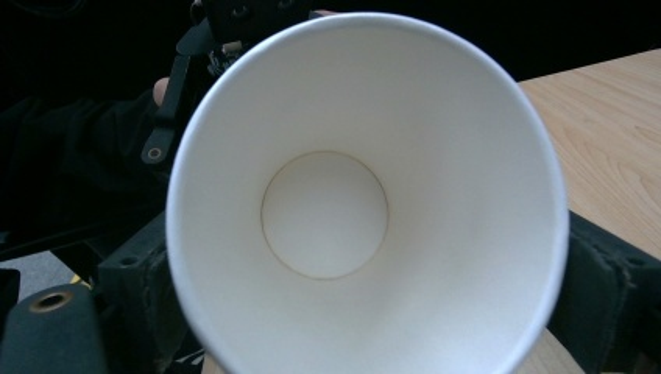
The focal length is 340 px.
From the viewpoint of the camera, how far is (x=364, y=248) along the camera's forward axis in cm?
12.1

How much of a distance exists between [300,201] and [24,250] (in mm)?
411

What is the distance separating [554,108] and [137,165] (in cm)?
44.6

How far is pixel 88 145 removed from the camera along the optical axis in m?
0.303

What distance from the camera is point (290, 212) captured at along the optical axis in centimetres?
12.0

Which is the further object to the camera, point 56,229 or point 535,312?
point 56,229

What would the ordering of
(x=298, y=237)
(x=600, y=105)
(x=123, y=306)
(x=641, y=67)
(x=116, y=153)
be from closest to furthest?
(x=123, y=306), (x=298, y=237), (x=116, y=153), (x=600, y=105), (x=641, y=67)

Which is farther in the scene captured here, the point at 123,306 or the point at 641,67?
the point at 641,67

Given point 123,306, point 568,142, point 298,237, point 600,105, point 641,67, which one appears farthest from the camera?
point 641,67

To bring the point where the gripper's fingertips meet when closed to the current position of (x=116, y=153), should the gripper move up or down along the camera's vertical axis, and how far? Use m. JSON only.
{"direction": "up", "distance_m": 0.036}

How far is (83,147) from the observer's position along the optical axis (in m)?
0.304

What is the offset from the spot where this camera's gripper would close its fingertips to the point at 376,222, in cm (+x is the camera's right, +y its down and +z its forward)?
(0.8, 0.6, 0.9)

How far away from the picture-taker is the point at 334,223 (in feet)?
0.399

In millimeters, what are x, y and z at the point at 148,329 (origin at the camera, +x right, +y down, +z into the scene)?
(-33, 26, 61)

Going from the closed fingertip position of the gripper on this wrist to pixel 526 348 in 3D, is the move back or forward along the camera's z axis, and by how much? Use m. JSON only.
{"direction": "back", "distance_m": 0.053}

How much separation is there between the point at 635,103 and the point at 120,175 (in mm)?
533

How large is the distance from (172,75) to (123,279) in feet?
0.398

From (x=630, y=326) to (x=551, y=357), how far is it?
0.160 meters

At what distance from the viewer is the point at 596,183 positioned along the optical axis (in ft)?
0.930

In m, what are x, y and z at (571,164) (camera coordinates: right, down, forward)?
(0.222, -0.020, 0.309)

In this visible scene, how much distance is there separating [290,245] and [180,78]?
0.093 meters

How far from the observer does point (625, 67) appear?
1.429 feet

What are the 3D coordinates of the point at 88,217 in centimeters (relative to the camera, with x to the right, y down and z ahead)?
(-25.7, 3.3, 35.7)

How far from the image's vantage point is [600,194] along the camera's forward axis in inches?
10.75

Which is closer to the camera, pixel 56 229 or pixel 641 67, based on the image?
pixel 56 229

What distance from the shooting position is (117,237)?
1.273 feet

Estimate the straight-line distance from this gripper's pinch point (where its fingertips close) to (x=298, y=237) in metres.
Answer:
0.024
